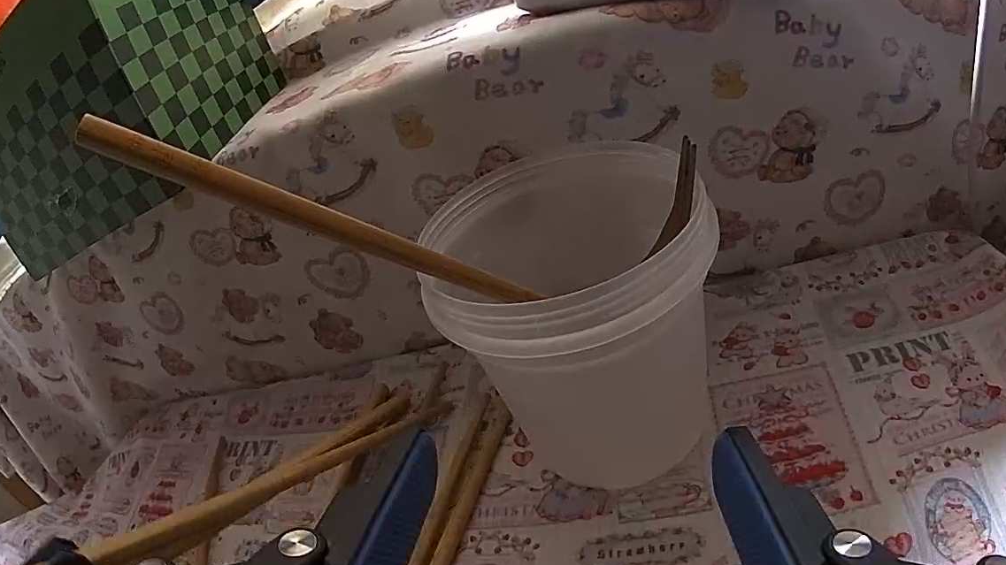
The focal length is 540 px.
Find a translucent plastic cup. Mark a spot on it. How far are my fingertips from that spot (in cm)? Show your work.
Where the fingertips would meet: pixel (581, 444), depth ≈ 12.9 cm
Translucent plastic cup: pixel (602, 370), depth ≈ 15.4 cm
Ahead = object depth − fingertip depth = 15.4 − 12.9 = 2.5 cm
Right of the fingertips ≈ 0.6 cm
Down from the fingertips ≈ -1.5 cm
Distance = √(ahead² + right² + down²) = √(2.5² + 0.6² + (-1.5)²) = 3.0 cm
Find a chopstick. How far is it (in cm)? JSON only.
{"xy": [141, 151], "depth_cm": 9.8}
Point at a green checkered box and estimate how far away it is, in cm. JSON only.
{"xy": [150, 27], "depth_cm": 16.9}
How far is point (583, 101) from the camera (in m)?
0.211
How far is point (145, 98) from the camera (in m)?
0.169
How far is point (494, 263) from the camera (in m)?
0.201
